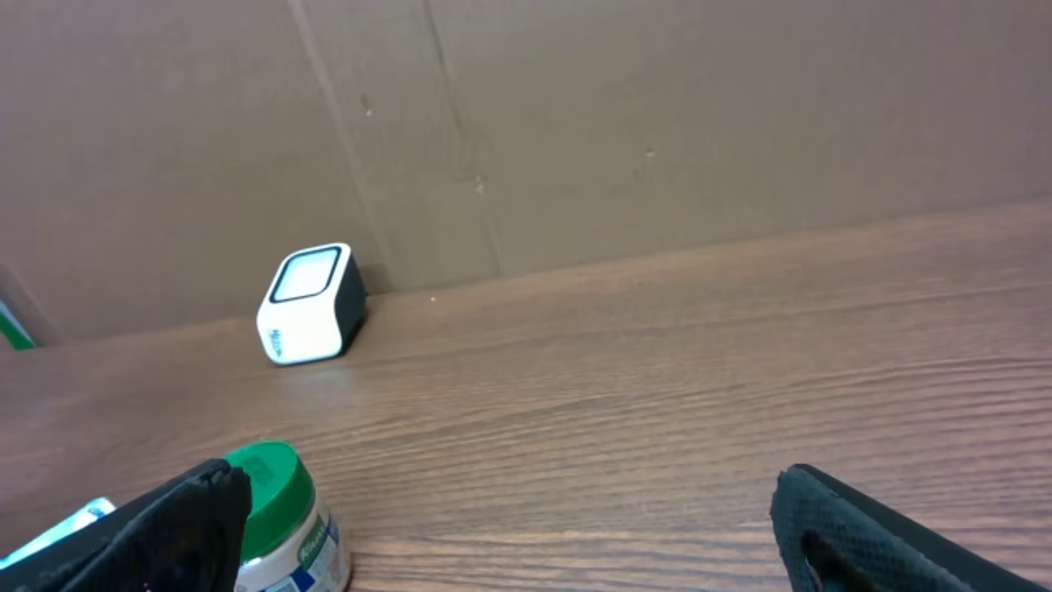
Which side of the photo, bottom or top, should a crop start from so that the green-lidded jar at 293,553 disappears before the white barcode scanner at 313,309?
A) top
B) bottom
B

If a hand at the photo's centre retreats from the green-lidded jar at 293,553, does it go left or right?
A) left
B) right
B

After exchanging the positions of the green-lidded jar at 293,553 and the white barcode scanner at 313,309, would the camera see the white barcode scanner at 313,309 as the nearer of the two?
A) yes
B) no
A

Going by the picture, should the green-lidded jar at 293,553 be shifted right or left to make it more off-centre?
A) left
B) right
A

Viewed upside down, would the green-lidded jar at 293,553 look higher in the photo than the white barcode scanner at 313,309?
A) no
B) yes
B

